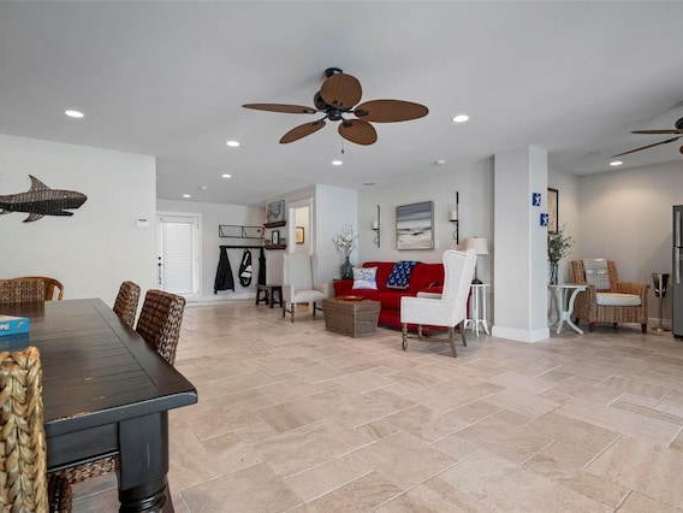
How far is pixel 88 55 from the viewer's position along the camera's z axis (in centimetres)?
236

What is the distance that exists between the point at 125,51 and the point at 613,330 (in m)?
6.40

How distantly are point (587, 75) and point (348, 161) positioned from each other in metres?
2.93

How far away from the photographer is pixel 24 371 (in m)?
0.52

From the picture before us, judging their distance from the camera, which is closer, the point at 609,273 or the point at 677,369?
the point at 677,369

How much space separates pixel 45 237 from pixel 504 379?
4.96 meters

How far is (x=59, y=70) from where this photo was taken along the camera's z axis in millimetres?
2535

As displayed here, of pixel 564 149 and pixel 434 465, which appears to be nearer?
pixel 434 465

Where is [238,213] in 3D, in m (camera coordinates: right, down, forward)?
(-2.55, -1.05, 9.05)

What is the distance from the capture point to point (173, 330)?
1377 mm

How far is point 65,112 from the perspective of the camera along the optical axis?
10.7 feet

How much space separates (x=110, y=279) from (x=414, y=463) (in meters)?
4.17

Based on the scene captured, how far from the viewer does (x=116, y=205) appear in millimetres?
4468

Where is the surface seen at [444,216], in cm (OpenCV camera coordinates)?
(157, -62, 569)

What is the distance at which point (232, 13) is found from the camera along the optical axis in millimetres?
1972

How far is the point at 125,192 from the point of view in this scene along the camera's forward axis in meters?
4.54

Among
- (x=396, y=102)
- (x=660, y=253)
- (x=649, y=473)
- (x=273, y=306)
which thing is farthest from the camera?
(x=273, y=306)

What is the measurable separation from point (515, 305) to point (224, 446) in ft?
12.6

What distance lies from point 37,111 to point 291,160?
8.85 feet

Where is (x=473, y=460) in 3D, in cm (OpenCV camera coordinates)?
(67, 104, 189)

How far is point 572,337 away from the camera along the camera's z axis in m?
4.75

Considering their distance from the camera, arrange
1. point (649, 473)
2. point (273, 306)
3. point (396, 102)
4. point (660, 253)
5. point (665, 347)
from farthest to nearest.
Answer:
point (273, 306), point (660, 253), point (665, 347), point (396, 102), point (649, 473)

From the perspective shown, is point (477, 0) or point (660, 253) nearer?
point (477, 0)
